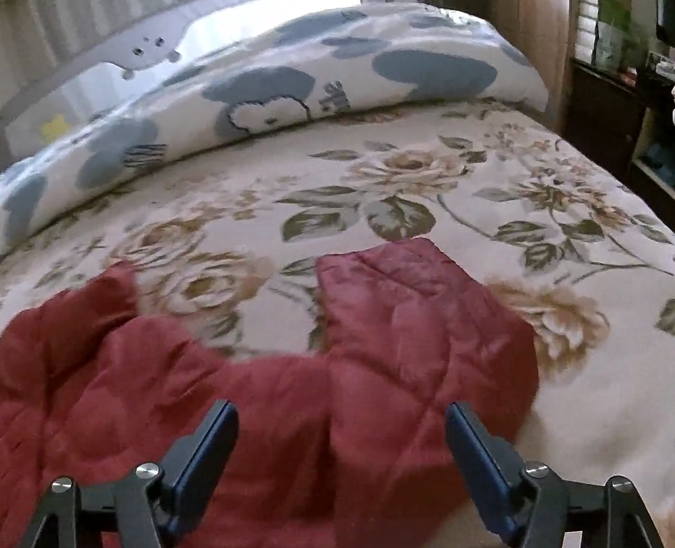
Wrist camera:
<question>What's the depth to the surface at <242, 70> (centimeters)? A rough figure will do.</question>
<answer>about 56 cm</answer>
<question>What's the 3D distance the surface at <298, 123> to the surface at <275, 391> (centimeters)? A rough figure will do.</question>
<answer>about 55 cm</answer>
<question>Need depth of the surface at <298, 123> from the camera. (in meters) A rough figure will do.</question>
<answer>about 0.60 m</answer>
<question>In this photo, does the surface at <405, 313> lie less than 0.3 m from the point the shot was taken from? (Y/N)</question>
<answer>Y</answer>
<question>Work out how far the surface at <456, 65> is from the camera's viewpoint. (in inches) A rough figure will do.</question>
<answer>about 22 in</answer>
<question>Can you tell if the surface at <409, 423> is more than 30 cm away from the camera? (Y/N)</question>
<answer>N</answer>
